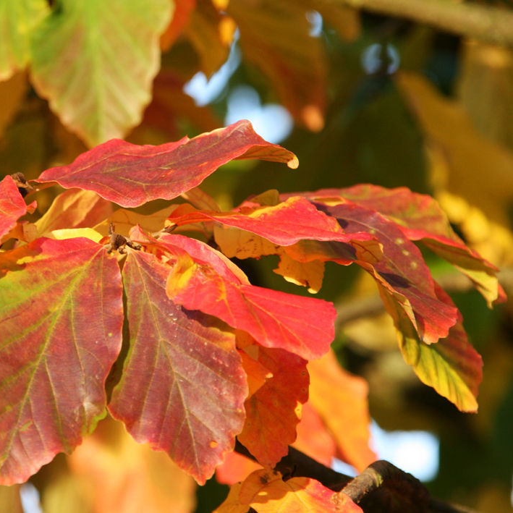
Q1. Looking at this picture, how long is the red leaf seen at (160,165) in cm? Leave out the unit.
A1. 9.6

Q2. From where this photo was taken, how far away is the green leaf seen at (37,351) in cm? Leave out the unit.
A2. 39.2

